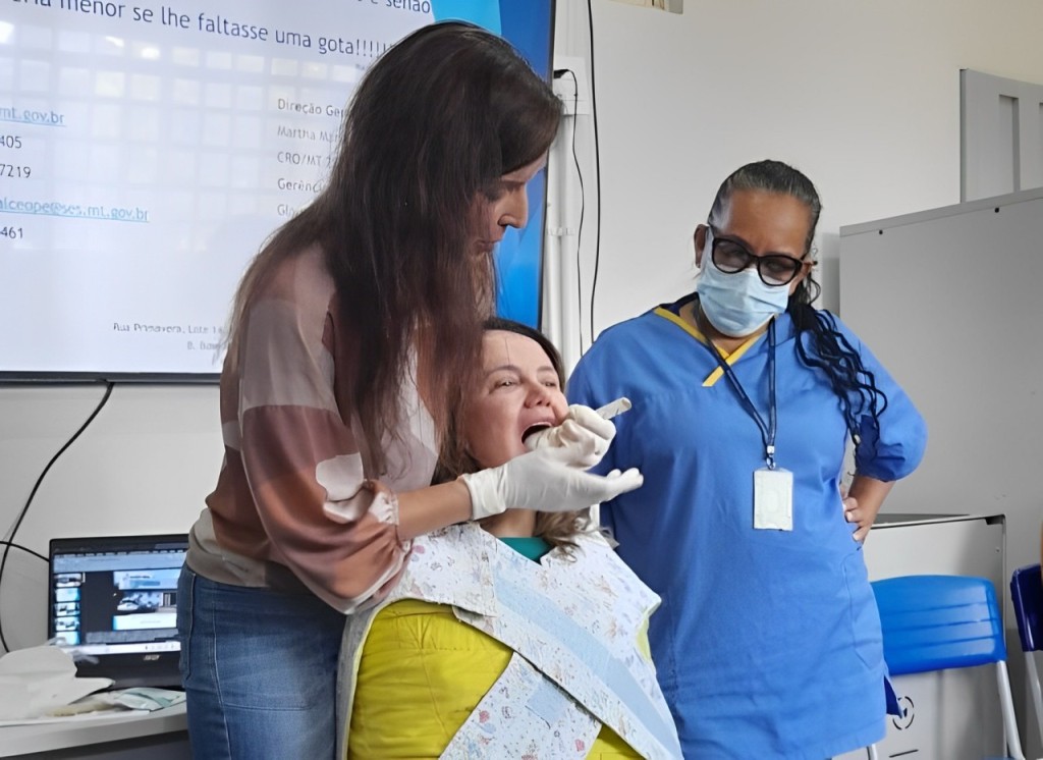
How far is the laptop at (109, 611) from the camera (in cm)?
187.8
